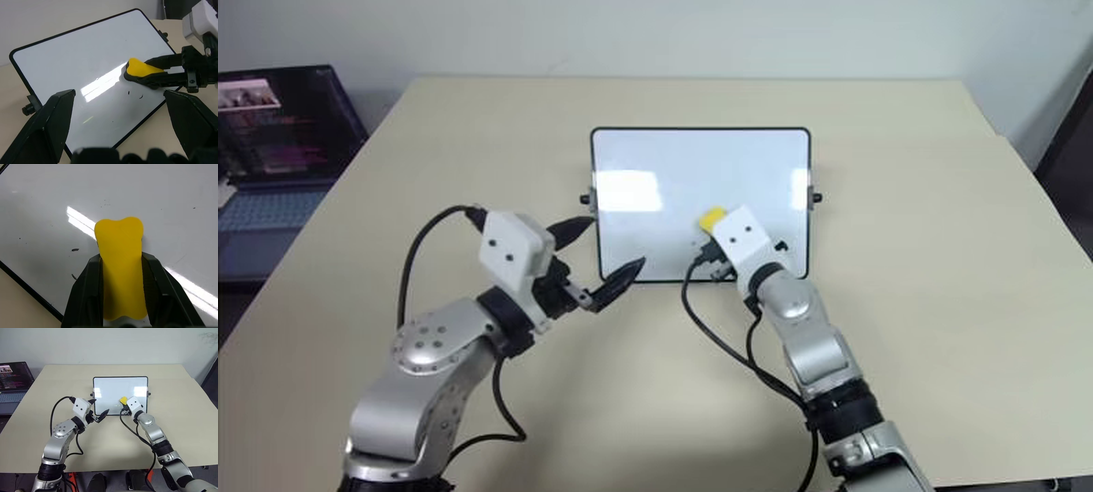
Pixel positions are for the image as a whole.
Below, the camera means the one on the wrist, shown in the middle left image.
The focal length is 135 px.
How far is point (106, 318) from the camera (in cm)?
8.7
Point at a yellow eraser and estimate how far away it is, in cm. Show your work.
Pixel: (121, 266)
Edge pixels: (118, 220), (123, 315)
Span in the image = sqrt((123 - 118)^2 + (315 - 220)^2) = 95 px
Physical span ≈ 6.4 cm
Depth = focal length * physical span / span in the image = 135 * 6.4 / 95 = 9.1 cm
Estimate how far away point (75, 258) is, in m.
0.113
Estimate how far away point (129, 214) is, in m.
0.118
